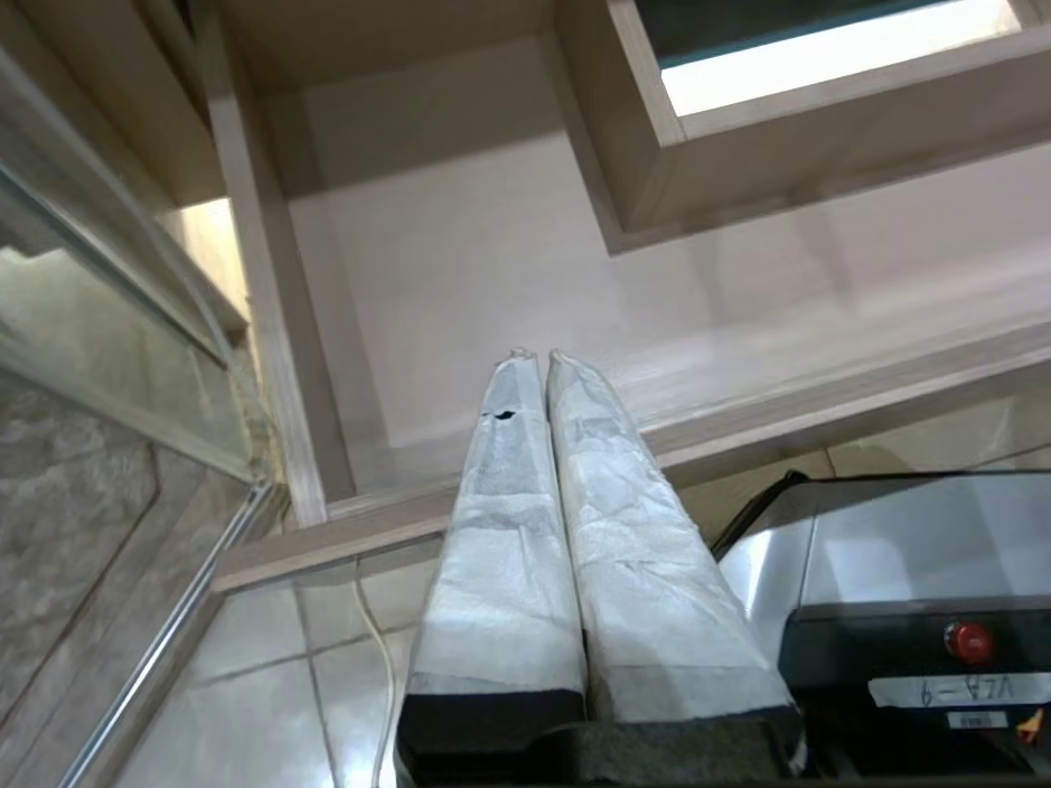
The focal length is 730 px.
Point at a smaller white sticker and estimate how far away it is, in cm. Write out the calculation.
Pixel: (967, 720)
Edges: (948, 721), (1006, 719)
Size in pixels = √((1006 - 948)² + (721 - 719)²) = 58 px
Physical size ≈ 4.2 cm
Distance from the camera = focal length · physical size / size in pixels = 730 · 4.2 / 58 = 52.9 cm
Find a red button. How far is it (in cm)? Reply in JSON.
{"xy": [967, 639], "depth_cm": 51.0}
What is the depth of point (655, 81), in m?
0.459
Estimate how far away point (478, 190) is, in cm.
57.0
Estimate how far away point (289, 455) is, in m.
0.401
